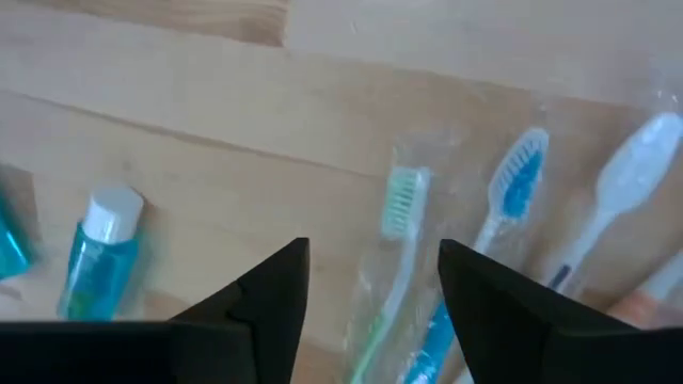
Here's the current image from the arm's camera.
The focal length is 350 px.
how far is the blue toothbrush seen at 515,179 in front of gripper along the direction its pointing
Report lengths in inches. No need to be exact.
Approx. 1 inch.

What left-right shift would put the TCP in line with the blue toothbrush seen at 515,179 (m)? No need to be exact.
0.05 metres right or so.

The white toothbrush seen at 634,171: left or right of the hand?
That's right.

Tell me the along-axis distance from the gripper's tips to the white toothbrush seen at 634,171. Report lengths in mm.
It's 10 millimetres.

